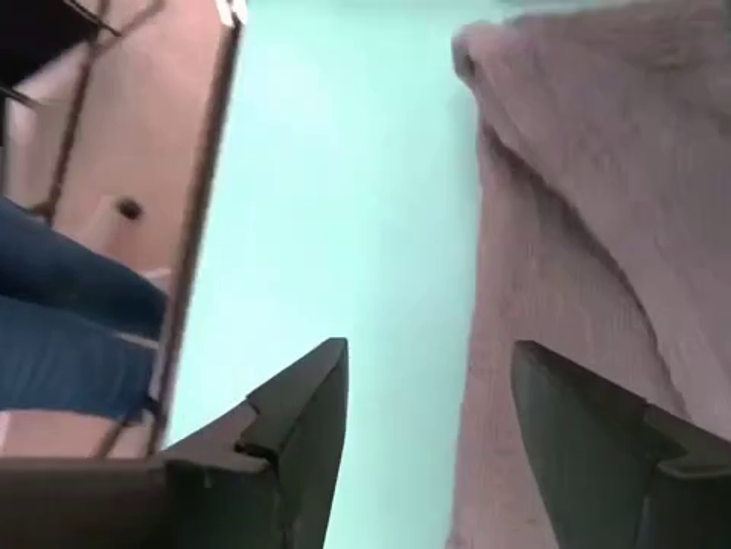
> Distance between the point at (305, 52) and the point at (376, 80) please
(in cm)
5.0
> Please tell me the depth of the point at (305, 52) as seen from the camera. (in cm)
27.1
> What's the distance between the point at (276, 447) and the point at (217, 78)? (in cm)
27.2
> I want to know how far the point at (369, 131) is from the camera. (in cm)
24.4
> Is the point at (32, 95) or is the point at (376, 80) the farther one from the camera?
point at (32, 95)
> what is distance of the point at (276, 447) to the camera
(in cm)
6.0
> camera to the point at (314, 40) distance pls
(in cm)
27.1
